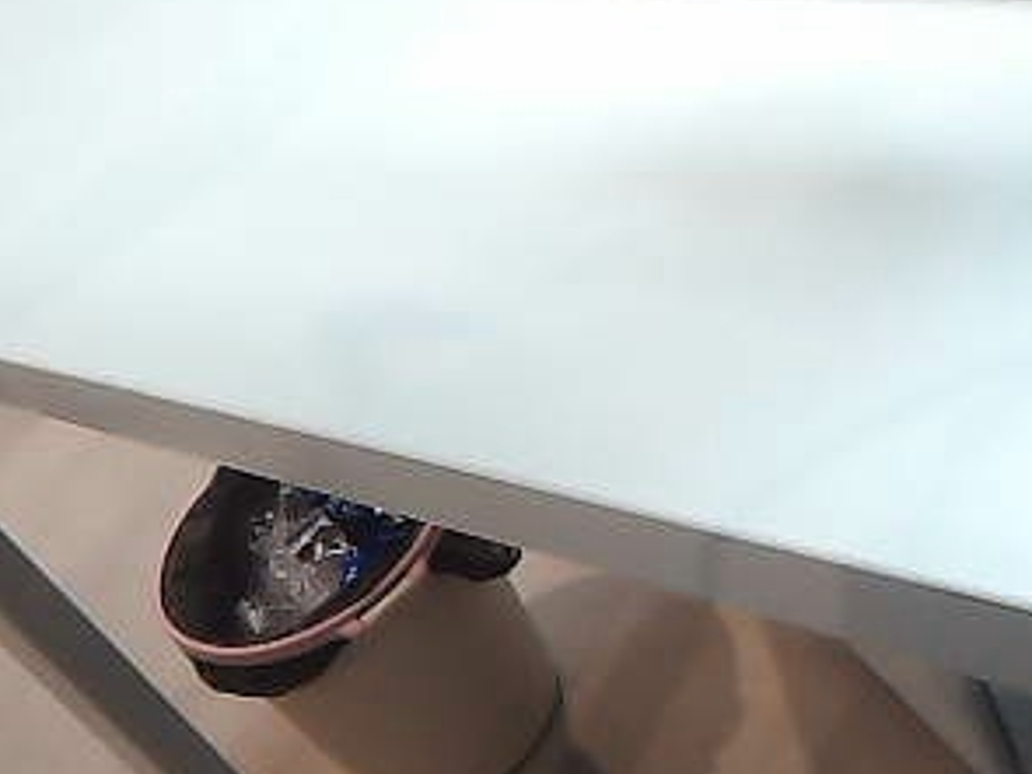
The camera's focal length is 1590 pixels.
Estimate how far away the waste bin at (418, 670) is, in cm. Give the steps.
Actual size ≈ 32.3 cm
Edge pixels: (161, 597), (556, 707)
Apparent size = √((556 - 161)² + (707 - 597)²) = 410 px
Distance from the camera = focal length × actual size / apparent size = 1590 × 32.3 / 410 = 125.3 cm
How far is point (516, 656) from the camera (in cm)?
126.3
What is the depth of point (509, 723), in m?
1.260
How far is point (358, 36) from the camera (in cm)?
51.8
